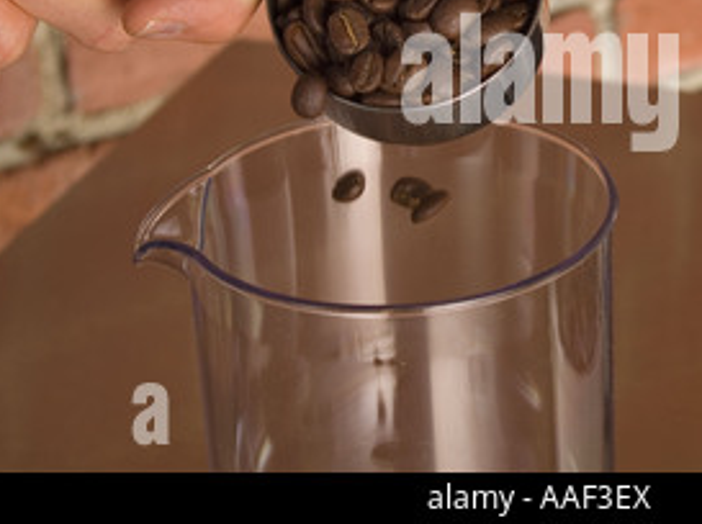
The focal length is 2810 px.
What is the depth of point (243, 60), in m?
1.01
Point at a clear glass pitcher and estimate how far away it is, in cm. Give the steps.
Location: (397, 301)
Endpoints: (135, 255), (608, 322)
Size in the image = √((608 - 135)² + (322 - 255)²) = 478 px
True size ≈ 11.6 cm
Depth = focal length × true size / size in the image = 2810 × 11.6 / 478 = 68.2 cm
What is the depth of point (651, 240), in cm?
88.3
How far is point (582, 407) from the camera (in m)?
0.69
